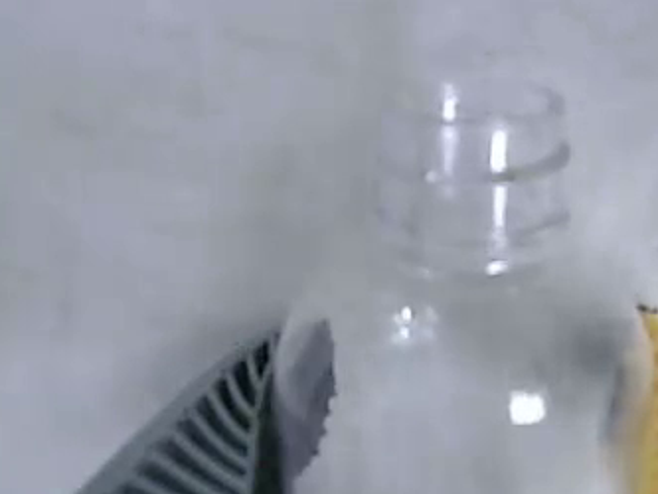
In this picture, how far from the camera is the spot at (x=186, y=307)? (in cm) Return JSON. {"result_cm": 12.9}
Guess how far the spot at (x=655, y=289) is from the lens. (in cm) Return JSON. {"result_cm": 11.9}
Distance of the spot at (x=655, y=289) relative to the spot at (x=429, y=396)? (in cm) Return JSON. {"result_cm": 3.5}
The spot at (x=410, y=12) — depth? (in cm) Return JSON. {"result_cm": 11.1}
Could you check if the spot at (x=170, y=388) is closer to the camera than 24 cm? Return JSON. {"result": true}
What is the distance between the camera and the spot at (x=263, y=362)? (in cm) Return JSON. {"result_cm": 12.9}
